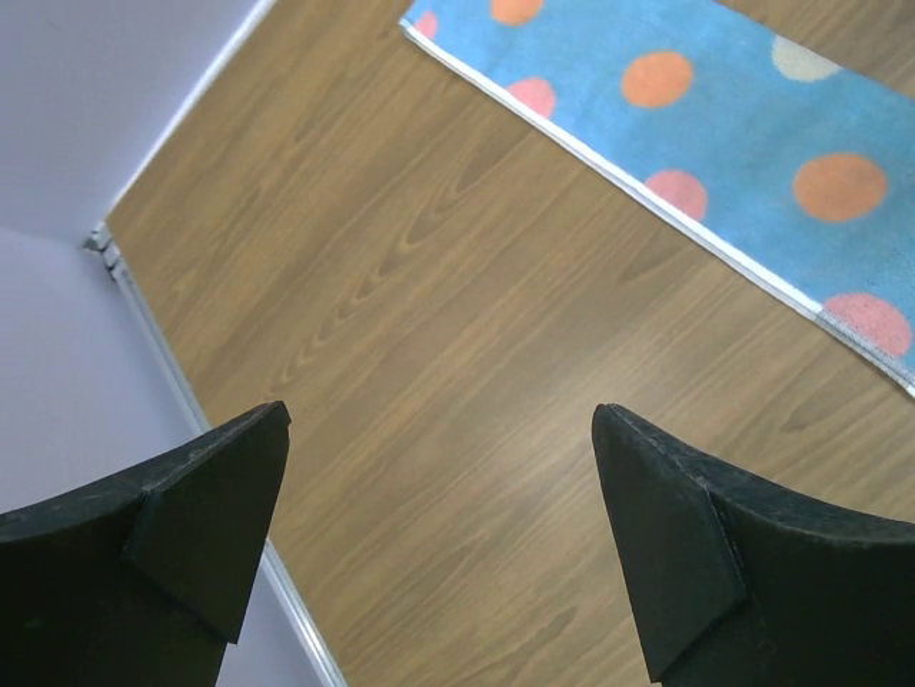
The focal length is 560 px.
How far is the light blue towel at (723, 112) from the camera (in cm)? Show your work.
Real size ~ 13.1 cm
Opposite edges: (655, 210), (777, 37)
Size in the image = sqrt((777 - 655)**2 + (210 - 37)**2) = 212 px
Depth = focal length * real size / size in the image = 560 * 13.1 / 212 = 34.6 cm
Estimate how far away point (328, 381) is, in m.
0.468
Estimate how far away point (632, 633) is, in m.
0.352
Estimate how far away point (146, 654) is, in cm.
8.5
